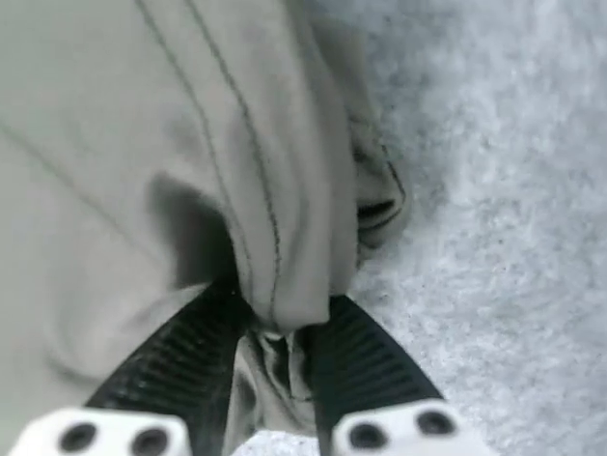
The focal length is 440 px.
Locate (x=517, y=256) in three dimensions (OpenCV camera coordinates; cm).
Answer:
(5.9, 0.8, 12.1)

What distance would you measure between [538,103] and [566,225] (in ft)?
0.11

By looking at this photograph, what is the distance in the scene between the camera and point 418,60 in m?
0.10

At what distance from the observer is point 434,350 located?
13.7 centimetres

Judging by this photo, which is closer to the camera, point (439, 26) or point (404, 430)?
point (404, 430)

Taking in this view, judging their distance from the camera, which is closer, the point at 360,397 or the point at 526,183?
the point at 360,397

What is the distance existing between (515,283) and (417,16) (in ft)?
0.25

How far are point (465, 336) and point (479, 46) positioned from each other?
0.269 ft

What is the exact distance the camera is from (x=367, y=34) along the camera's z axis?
100 mm

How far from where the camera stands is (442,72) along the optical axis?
0.10m

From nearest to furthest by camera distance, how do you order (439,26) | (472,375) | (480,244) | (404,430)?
1. (404,430)
2. (439,26)
3. (480,244)
4. (472,375)

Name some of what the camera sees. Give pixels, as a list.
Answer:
- olive shirt [170,142]

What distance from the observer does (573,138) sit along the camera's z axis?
10.5 centimetres

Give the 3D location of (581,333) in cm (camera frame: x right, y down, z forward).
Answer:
(8.2, 3.1, 13.1)

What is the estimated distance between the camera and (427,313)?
131mm

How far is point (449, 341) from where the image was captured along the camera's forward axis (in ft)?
0.44

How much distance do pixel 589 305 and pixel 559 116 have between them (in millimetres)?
58

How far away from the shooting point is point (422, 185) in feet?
0.37
